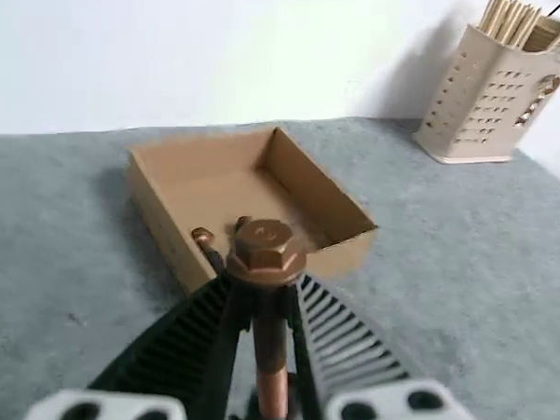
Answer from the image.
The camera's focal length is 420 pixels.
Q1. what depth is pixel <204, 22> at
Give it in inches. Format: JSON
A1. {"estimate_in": 16.0}

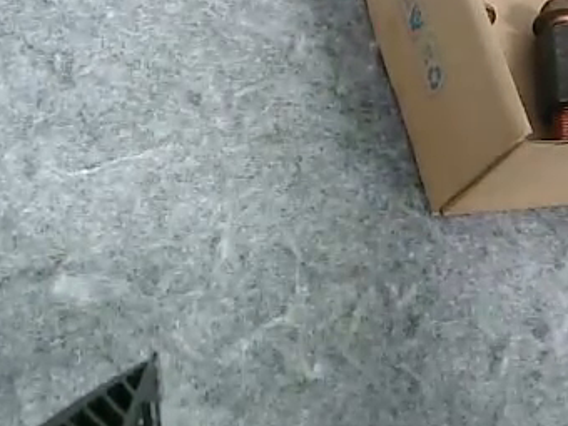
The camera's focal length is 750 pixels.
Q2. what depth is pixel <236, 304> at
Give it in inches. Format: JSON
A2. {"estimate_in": 8.8}

